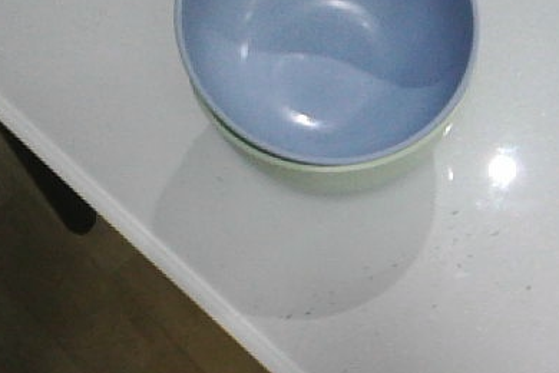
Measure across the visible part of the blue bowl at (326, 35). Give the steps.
True size ≈ 13.2 cm
Edges: (179, 45), (473, 45)
Apparent size = 473 - 179 = 294 px
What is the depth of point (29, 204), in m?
1.19
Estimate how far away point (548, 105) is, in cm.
39.0
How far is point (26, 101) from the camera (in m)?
0.39
